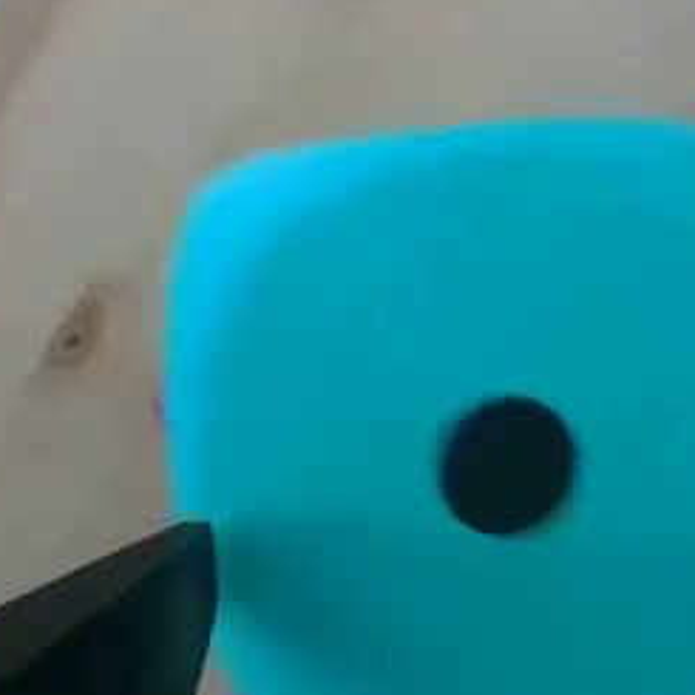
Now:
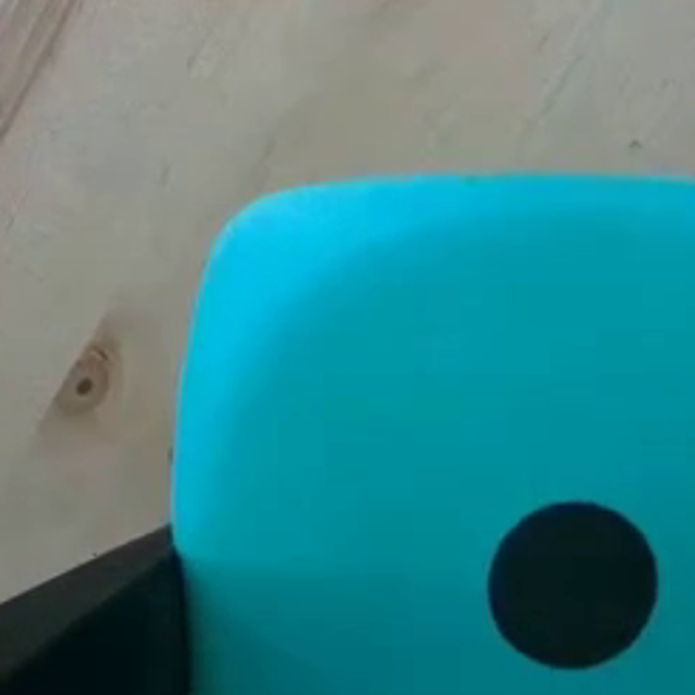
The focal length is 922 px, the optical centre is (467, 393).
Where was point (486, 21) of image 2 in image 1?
[439, 8]
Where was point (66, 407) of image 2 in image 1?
[57, 360]
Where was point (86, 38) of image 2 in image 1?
[73, 22]
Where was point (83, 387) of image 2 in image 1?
[71, 342]
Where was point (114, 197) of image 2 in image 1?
[100, 168]
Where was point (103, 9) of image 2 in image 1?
out of view
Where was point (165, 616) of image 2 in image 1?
on the gripper
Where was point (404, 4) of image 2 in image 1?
out of view
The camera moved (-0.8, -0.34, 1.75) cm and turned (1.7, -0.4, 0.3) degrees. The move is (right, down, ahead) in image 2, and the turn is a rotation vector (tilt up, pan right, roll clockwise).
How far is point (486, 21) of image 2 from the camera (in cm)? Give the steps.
Same point in image 1: (439, 8)
Lens distortion: small
With the camera's turn undone = (439, 8) rotated by (-1.7, 0.4, -0.3) degrees = (444, 40)
Shift in x = 444 - 486 = -42 px
Pixels from centre = 444 - 467 = -23 px
Depth = (focal length * move right - pixels from centre * move ahead) / shift = (922 * (-0.8) - (-23) * 1.75) / (-42) = (-737.6 - (-40.25)) / (-42) = -697.35 / (-42) = 16.6 cm
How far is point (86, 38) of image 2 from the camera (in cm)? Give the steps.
Same point in image 1: (73, 22)
Lens distortion: small
With the camera's turn undone = (73, 22) rotated by (-1.7, 0.4, -0.3) degrees = (83, 56)
Shift in y = 56 - 38 = 18 px
Pixels from centre = 56 - 393 = -337 px
Depth = (focal length * move down - pixels from centre * move ahead) / shift = (922 * (-0.34) - (-337) * 1.75) / 18 = (-313.48 - (-589.75)) / 18 = 276.27 / 18 = 15.3 cm
